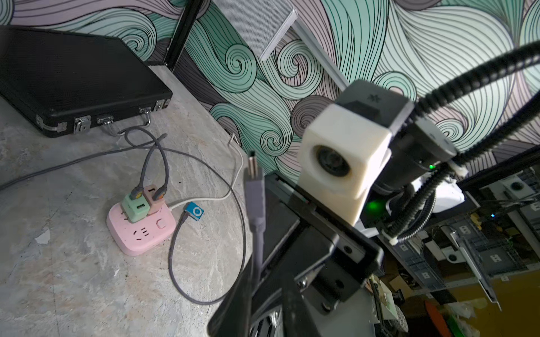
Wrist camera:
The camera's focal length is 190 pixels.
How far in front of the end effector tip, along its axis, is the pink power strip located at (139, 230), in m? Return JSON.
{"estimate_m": 0.204}

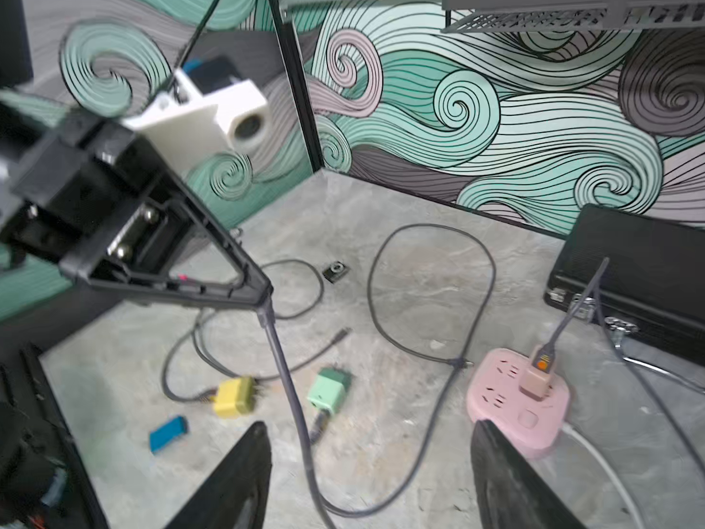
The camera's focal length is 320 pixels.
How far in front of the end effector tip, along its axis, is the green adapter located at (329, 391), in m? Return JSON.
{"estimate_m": 0.235}

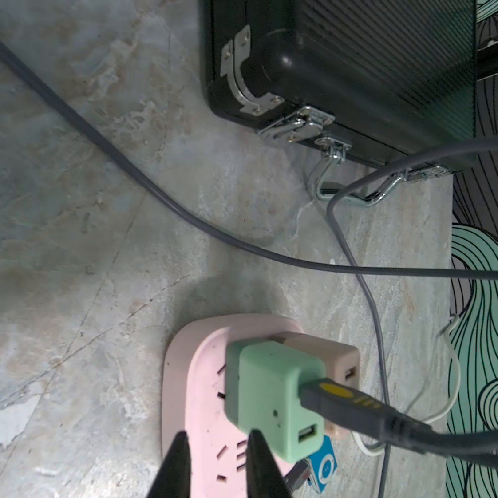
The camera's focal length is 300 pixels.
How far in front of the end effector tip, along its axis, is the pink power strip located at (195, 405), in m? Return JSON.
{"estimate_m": 0.044}

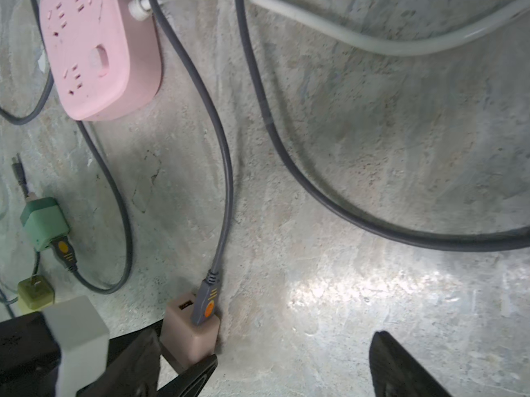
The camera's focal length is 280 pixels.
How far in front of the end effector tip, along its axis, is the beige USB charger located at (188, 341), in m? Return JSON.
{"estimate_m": 0.073}

